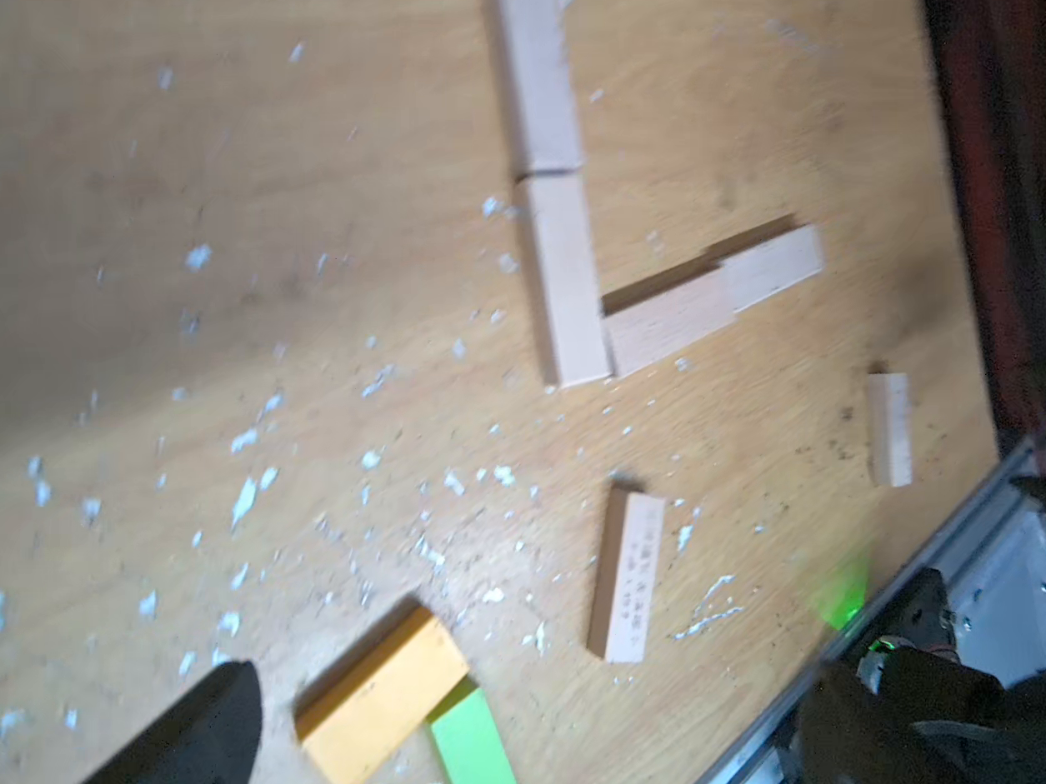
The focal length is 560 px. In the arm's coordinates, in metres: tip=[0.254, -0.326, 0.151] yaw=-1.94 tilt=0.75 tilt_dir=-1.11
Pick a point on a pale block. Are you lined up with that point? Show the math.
Pale block: pixel (628, 556)
Going straight down, the gripper lands at: (323, 537)
Offset right in the image ≈ 0.141 m
Offset up in the image ≈ -0.023 m
Image right, in the arm's axes = (cos(yaw), sin(yaw)) = (cos(-1.94), sin(-1.94)) = (-0.361, -0.933)
Image up, in the arm's axes = (-sin(yaw), cos(yaw)) = (0.933, -0.361)
Move = offset right × image right + offset up × image up = 0.141 × (-0.361, -0.933) + (-0.023) × (0.933, -0.361) = (-0.072, -0.123) m
New position = tip + move = (0.254, -0.326) + (-0.072, -0.123) = (0.182, -0.449) m
Length of the move = √((-0.072)² + (-0.123)²) = 0.143 m
Lined up (within 0.02 m)? 0.143 ≥ 0.02, so no
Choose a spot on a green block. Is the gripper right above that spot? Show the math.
Green block: pixel (467, 740)
Going straight down, the gripper lands at: (323, 537)
Offset right in the image ≈ 0.055 m
Offset up in the image ≈ -0.082 m
Image right, in the arm's axes = (cos(yaw), sin(yaw)) = (cos(-1.94), sin(-1.94)) = (-0.361, -0.933)
Image up, in the arm's axes = (-sin(yaw), cos(yaw)) = (0.933, -0.361)
Move = offset right × image right + offset up × image up = 0.055 × (-0.361, -0.933) + (-0.082) × (0.933, -0.361) = (-0.096, -0.022) m
New position = tip + move = (0.254, -0.326) + (-0.096, -0.022) = (0.158, -0.348) m
Length of the move = √((-0.096)² + (-0.022)²) = 0.098 m
Lined up (within 0.02 m)? 0.098 ≥ 0.02, so no
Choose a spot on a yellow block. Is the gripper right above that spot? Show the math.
Yellow block: pixel (362, 719)
Going straight down, the gripper lands at: (323, 537)
Offset right in the image ≈ 0.012 m
Offset up in the image ≈ -0.061 m
Image right, in the arm's axes = (cos(yaw), sin(yaw)) = (cos(-1.94), sin(-1.94)) = (-0.361, -0.933)
Image up, in the arm's axes = (-sin(yaw), cos(yaw)) = (0.933, -0.361)
Move = offset right × image right + offset up × image up = 0.012 × (-0.361, -0.933) + (-0.061) × (0.933, -0.361) = (-0.061, 0.011) m
New position = tip + move = (0.254, -0.326) + (-0.061, 0.011) = (0.193, -0.315) m
Length of the move = √((-0.061)² + 0.011²) = 0.062 m
Lined up (within 0.02 m)? 0.062 ≥ 0.02, so no
